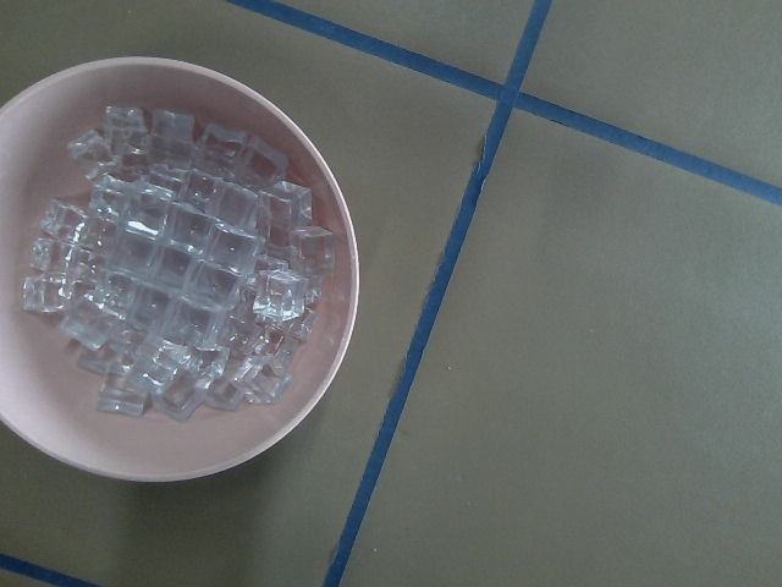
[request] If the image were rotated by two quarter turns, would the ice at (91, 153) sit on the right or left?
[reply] right
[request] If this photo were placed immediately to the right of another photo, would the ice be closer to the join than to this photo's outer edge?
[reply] yes
